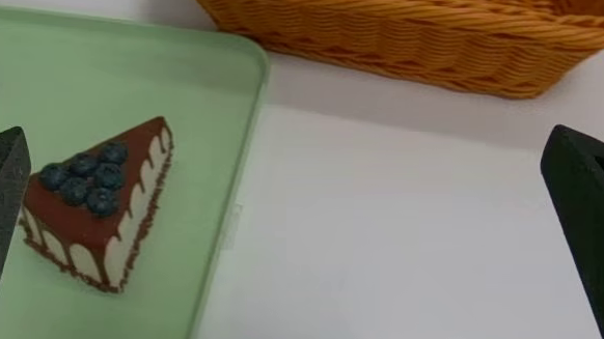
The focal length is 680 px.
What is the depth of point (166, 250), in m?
0.378
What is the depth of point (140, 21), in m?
0.496
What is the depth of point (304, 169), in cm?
40.7
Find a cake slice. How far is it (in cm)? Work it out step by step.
Pixel: (92, 192)
Edges: (44, 167), (153, 213)
Apparent size = √((153 - 44)² + (213 - 167)²) = 118 px
True size ≈ 6.4 cm
Depth = focal length × true size / apparent size = 680 × 6.4 / 118 = 36.9 cm
